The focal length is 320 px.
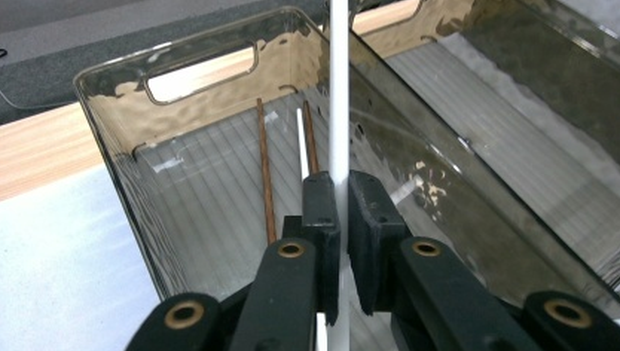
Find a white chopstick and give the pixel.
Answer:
(339, 92)

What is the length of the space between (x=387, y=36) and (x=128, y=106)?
23.8 cm

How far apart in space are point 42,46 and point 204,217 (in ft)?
4.600

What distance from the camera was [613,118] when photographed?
10.01 inches

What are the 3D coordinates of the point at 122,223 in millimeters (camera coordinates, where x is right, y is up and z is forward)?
(-128, -33, 220)

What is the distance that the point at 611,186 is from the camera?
0.265 m

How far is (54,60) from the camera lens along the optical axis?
1.147 metres

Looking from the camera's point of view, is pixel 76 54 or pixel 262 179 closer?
pixel 262 179

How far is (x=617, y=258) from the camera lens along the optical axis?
23.2 centimetres

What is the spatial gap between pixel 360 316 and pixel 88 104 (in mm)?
206

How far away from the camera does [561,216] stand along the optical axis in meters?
0.246

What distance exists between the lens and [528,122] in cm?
29.5

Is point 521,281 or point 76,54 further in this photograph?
point 76,54

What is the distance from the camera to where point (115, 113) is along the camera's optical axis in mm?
221

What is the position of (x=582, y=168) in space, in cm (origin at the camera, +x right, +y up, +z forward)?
(23.2, 0.6, 27.1)

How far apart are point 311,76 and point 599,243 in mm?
253

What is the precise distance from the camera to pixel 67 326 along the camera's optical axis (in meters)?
0.187

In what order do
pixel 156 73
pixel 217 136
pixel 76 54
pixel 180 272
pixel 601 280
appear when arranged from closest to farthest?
pixel 601 280 < pixel 180 272 < pixel 156 73 < pixel 217 136 < pixel 76 54
